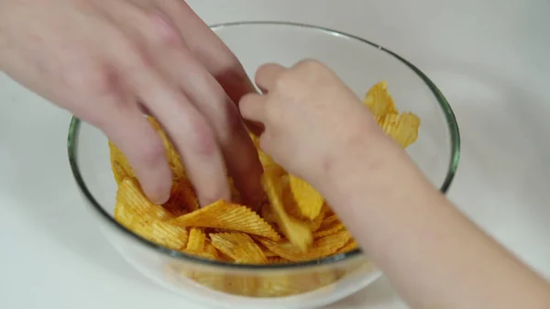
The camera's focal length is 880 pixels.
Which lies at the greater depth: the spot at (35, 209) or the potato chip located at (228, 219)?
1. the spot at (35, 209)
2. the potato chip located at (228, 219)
1
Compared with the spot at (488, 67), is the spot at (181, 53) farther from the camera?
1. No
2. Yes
1
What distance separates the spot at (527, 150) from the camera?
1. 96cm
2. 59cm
2
